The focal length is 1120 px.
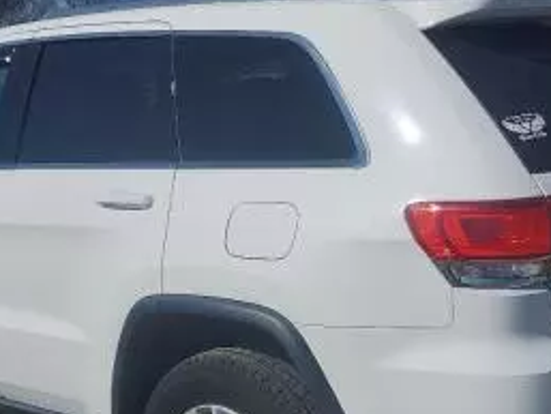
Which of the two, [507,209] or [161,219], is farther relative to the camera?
[161,219]

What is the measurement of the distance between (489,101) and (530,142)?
155 mm

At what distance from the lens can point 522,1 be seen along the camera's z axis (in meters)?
3.12

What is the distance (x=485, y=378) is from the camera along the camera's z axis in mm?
2649

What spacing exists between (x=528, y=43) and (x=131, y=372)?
153cm

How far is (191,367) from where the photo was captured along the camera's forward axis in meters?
3.20

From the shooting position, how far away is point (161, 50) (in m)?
3.62

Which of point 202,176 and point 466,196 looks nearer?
point 466,196

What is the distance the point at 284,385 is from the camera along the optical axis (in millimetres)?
3000

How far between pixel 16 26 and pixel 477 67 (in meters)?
1.98

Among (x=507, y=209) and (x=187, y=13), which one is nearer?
(x=507, y=209)

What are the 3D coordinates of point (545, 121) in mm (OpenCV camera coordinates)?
(710, -224, 2960)

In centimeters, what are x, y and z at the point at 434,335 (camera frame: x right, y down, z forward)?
(39, 32, 272)

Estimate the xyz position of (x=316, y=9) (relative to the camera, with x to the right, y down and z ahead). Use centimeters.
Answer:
(12, -56, 322)

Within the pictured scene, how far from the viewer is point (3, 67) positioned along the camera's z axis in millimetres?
4198

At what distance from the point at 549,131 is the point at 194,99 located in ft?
3.60

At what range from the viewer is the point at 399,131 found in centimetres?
289

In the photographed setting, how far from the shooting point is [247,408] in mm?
3065

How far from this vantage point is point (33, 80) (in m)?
4.02

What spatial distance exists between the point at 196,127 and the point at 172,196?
232 mm

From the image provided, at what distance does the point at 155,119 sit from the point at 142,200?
0.30 metres
